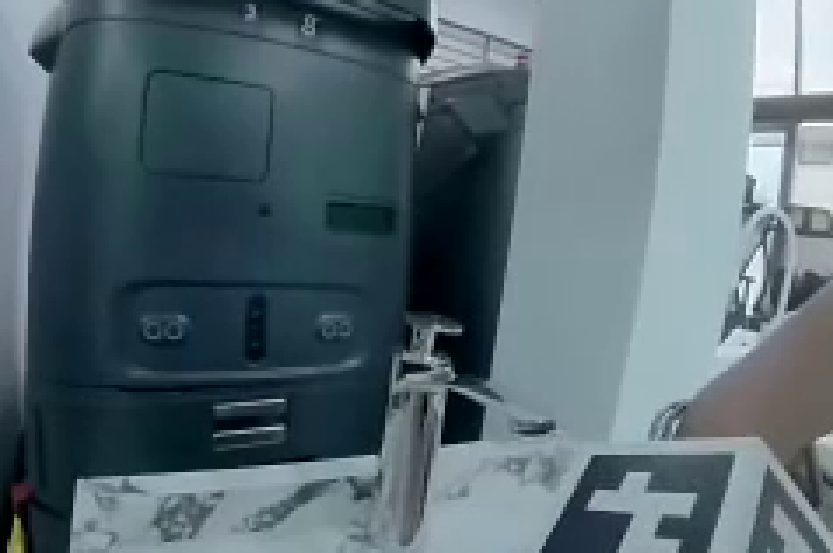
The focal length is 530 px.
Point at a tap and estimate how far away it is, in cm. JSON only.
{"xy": [414, 439], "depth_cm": 36.2}
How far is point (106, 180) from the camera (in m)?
0.57
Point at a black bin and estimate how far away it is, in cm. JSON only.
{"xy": [225, 194], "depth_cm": 64.1}
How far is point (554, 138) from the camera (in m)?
0.72
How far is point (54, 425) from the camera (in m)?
0.61
